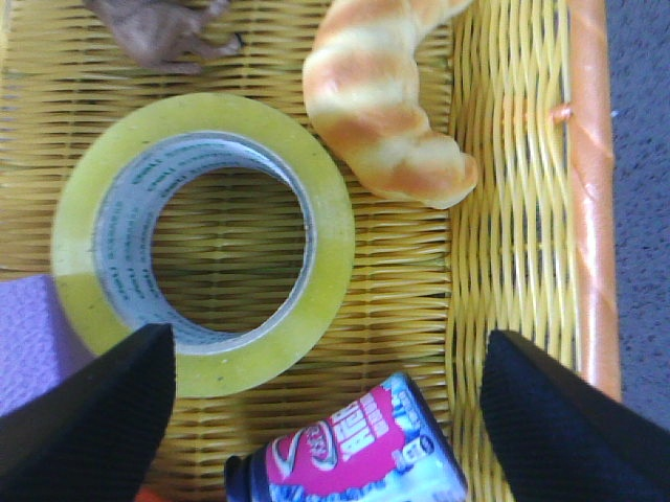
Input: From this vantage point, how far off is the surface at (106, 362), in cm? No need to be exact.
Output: 9 cm
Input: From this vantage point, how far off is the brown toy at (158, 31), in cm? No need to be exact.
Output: 23 cm
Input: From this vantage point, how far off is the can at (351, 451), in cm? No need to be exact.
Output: 18 cm
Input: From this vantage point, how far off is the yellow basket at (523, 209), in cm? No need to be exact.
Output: 21 cm
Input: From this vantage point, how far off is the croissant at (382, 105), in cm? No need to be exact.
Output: 20 cm
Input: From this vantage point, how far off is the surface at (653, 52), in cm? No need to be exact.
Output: 25 cm
